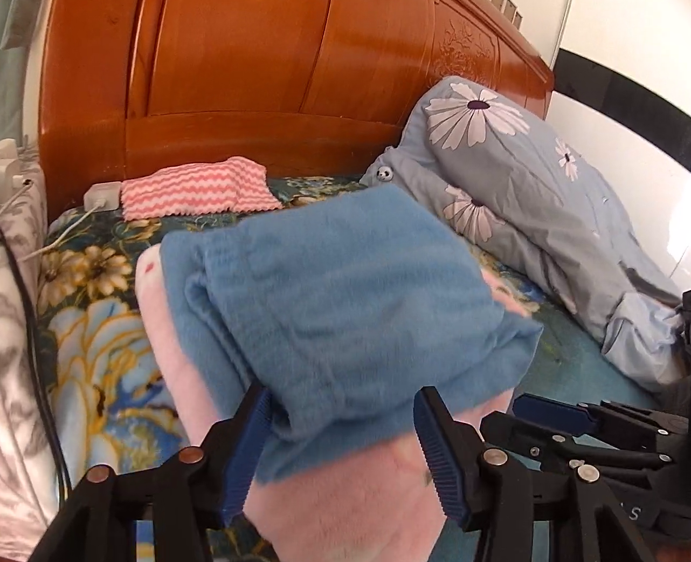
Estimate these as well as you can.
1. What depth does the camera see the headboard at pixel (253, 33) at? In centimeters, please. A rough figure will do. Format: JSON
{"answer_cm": 36}
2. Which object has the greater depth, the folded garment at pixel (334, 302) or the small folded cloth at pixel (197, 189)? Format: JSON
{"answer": "small folded cloth"}
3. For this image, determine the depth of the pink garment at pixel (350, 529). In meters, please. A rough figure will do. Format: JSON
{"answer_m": 0.11}
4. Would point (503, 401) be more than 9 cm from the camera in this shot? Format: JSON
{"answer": true}
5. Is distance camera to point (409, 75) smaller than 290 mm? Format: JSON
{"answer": false}
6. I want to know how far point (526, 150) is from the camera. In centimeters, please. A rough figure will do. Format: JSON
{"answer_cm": 50}
